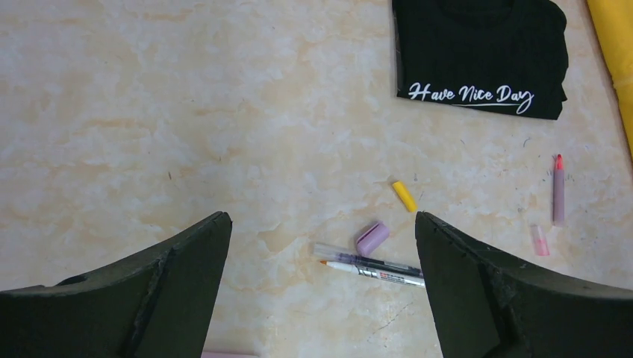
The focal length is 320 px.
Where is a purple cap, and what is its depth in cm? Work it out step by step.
Location: (372, 237)
Edges: (357, 252), (384, 225)
Size in the image = √((384 − 357)² + (252 − 225)²) = 38 px
Physical size ≈ 4.3 cm
Distance from the camera = focal length × physical size ÷ size in the image = 320 × 4.3 ÷ 38 = 36.2 cm
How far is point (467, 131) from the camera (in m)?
0.442
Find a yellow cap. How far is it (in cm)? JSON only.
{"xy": [405, 195], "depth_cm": 39.1}
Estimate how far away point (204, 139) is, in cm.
36.7
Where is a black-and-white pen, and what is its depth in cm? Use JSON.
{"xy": [377, 271], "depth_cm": 36.2}
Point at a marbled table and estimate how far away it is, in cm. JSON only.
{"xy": [149, 112], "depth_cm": 36.2}
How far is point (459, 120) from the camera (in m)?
0.443
